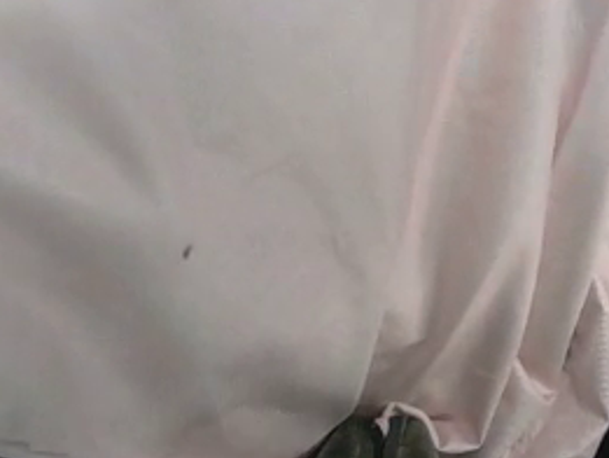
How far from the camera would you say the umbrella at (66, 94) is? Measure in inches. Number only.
3.4
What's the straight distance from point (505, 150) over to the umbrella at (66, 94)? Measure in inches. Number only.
2.0
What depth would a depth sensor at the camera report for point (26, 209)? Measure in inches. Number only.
3.3
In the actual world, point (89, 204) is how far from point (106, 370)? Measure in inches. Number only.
0.6
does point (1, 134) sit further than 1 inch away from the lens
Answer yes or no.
yes
